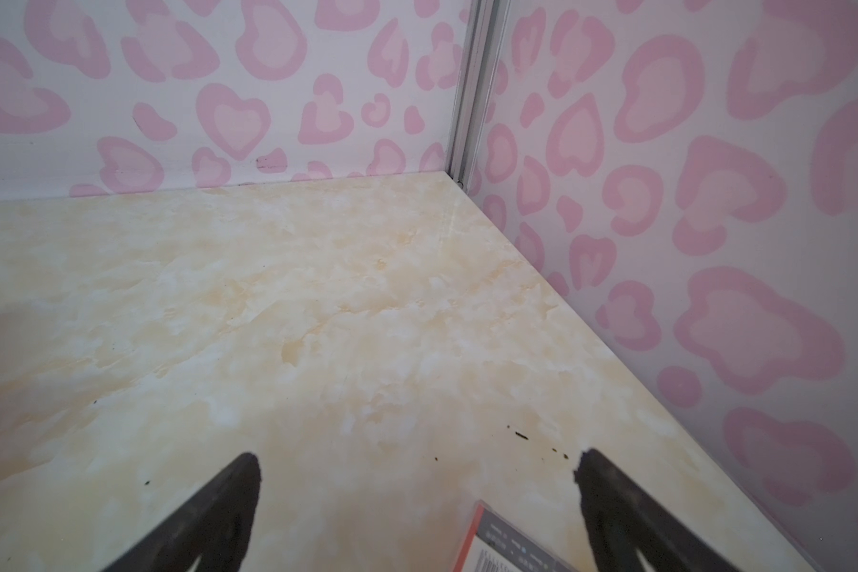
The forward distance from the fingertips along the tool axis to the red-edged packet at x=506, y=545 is 19 millimeters.
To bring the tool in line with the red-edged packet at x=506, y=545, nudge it right.
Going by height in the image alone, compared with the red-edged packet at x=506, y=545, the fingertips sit higher.
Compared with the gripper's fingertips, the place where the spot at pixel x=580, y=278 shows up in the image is higher.
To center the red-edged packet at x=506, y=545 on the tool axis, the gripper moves 43 millimeters to the right and 79 millimeters down.
